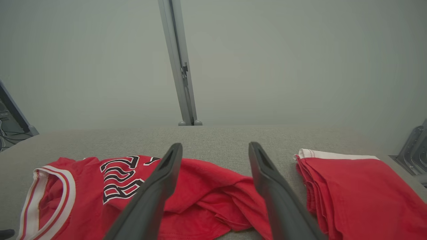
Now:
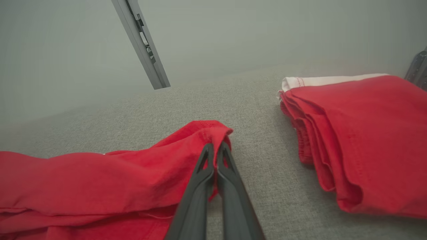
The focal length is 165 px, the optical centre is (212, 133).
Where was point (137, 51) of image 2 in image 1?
[177, 88]
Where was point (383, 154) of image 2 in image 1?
[359, 216]
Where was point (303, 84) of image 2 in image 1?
[313, 155]
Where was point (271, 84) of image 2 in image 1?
[288, 143]
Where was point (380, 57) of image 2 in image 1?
[384, 125]
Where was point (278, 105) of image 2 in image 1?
[293, 163]
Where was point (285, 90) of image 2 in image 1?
[300, 157]
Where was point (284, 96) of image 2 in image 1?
[300, 161]
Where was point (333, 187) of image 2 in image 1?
[327, 231]
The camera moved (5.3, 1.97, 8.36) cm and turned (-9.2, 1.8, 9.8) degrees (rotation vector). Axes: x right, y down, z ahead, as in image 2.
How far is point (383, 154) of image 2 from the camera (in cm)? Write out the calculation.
Same point in image 1: (359, 216)
Lens distortion: too large to triangulate
Depth by eye: about 10.3 cm
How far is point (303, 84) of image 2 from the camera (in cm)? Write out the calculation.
Same point in image 1: (313, 155)
Lens distortion: small
Corrected for the turn = (313, 155) rotated by (9.2, -1.8, -9.8) degrees = (306, 112)
Shift in y = 112 - 84 = 28 px
Pixels from centre = 112 - 133 = -21 px
Depth = (focal length * move down - pixels from centre * move ahead) / shift = (165 * 1.97 - (-21) * 8.36) / 28 = (325.05 - (-175.56)) / 28 = 500.61 / 28 = 17.9 cm
